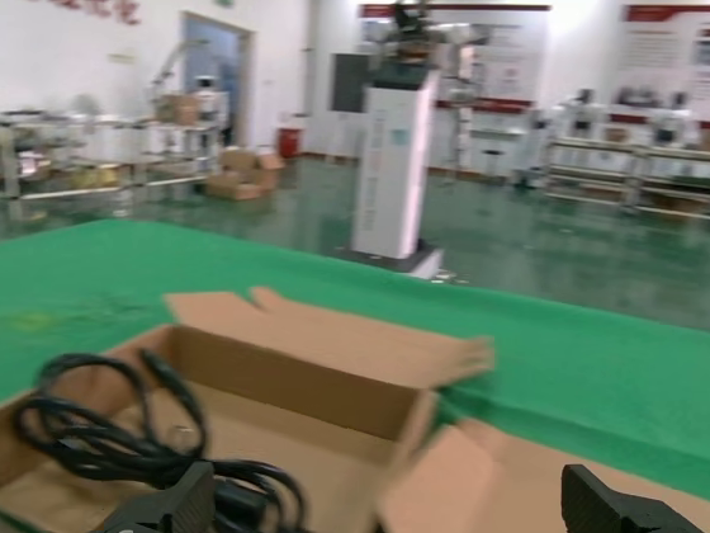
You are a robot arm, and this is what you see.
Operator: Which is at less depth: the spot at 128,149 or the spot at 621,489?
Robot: spot at 621,489
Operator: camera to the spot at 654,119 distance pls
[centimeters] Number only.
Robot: 574
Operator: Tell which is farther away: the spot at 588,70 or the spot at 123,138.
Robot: spot at 588,70
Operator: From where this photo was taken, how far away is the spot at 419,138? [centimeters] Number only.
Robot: 235
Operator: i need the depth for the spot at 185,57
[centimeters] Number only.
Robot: 558
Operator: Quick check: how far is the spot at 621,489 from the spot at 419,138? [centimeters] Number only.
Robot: 213
